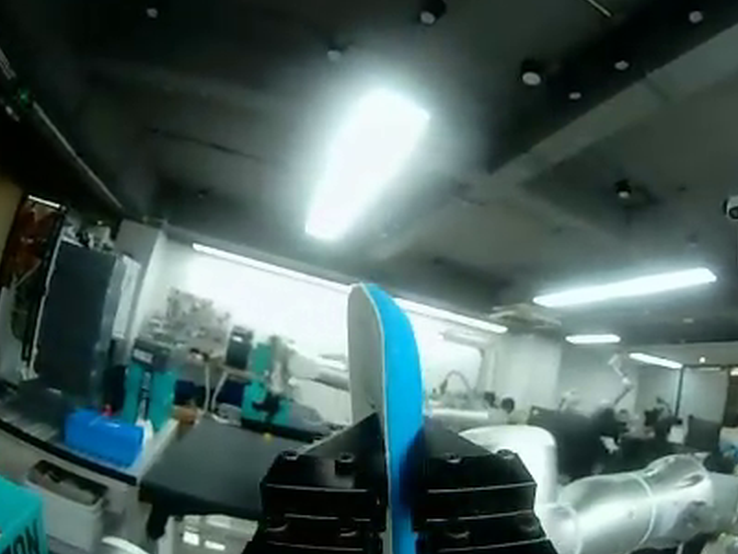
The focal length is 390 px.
more remote of the surface at [565, 501] and the surface at [359, 161]	the surface at [359, 161]
more remote of the surface at [691, 122] and the surface at [529, 269]	the surface at [529, 269]
more remote of the surface at [205, 461] and the surface at [238, 361]	the surface at [238, 361]
distance the surface at [641, 363] to the surface at [205, 461]	722 cm
